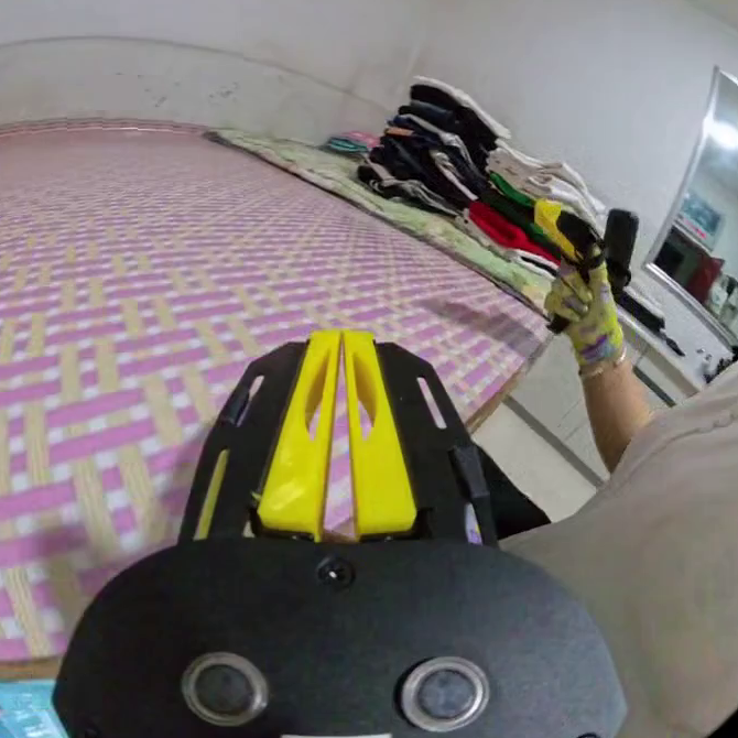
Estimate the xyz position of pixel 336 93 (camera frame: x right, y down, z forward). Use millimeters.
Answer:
(-200, -1866, 1579)

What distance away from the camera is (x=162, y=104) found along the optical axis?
1.06 metres

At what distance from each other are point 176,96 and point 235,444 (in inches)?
82.25

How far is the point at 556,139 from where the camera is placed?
4.358 feet

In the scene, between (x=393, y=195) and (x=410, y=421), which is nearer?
(x=410, y=421)

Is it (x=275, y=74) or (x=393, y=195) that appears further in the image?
(x=275, y=74)

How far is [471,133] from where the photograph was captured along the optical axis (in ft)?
2.73

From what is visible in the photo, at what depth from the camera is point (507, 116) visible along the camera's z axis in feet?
4.75

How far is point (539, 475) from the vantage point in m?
1.39

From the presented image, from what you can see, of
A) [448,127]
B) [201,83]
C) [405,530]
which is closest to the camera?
[405,530]

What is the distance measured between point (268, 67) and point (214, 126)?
1.639 ft

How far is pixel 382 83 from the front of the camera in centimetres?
166.2

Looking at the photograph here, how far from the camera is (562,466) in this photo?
1.48 metres

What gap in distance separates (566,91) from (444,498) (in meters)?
2.30

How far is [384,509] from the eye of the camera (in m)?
0.07

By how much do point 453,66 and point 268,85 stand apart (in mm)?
1325

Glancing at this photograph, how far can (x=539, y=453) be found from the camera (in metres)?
1.49

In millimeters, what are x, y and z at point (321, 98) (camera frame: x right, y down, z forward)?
(-302, -1793, 1559)

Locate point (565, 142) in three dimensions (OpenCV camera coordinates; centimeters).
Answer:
(119.2, -128.1, 130.3)

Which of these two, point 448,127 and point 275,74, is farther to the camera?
point 275,74

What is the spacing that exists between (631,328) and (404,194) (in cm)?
130.2

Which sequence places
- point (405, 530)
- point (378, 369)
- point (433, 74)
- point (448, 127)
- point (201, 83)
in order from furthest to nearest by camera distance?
point (433, 74)
point (201, 83)
point (448, 127)
point (378, 369)
point (405, 530)

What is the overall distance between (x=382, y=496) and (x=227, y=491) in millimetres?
36
